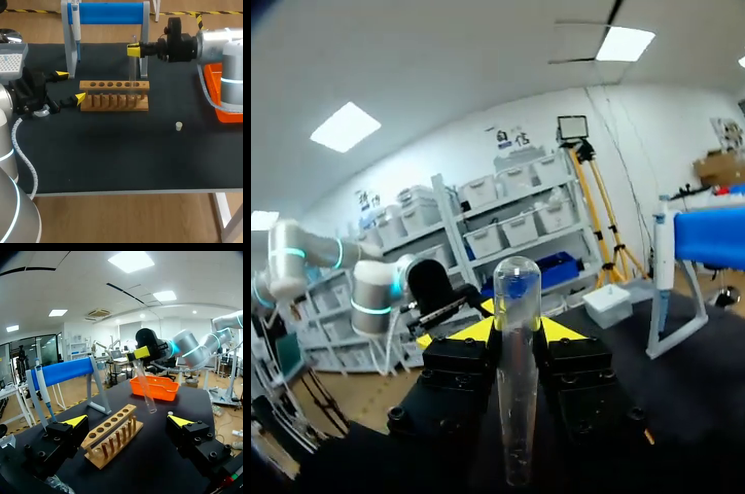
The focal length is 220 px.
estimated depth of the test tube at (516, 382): 0.10 m
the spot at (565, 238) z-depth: 2.30 m
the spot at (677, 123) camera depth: 1.99 m
